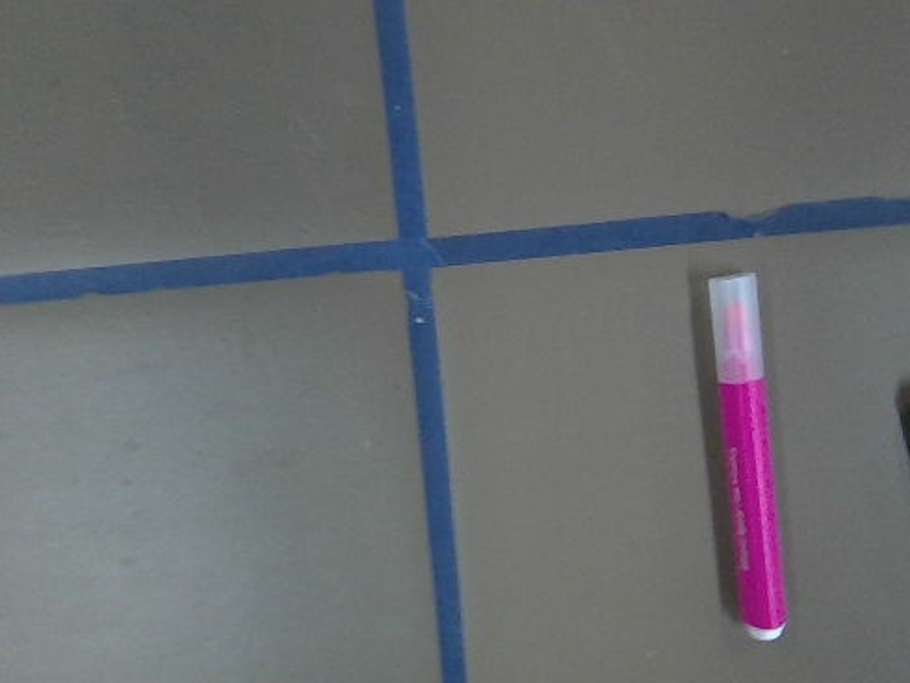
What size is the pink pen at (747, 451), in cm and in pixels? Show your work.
Physical size ≈ 13.2 cm
Endpoints: (732, 274), (764, 639)
Size in the image = √((764 - 732)² + (639 - 274)²) = 366 px
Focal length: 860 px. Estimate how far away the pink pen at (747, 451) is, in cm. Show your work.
Distance from the camera = focal length · physical size / size in the image = 860 · 13.2 / 366 = 31.0 cm
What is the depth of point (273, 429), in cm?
31.5
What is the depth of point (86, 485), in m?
0.322
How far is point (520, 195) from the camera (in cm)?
29.2
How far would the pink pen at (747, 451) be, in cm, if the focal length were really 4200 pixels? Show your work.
Distance from the camera = focal length · physical size / size in the image = 4200 · 13.2 / 366 = 151.5 cm
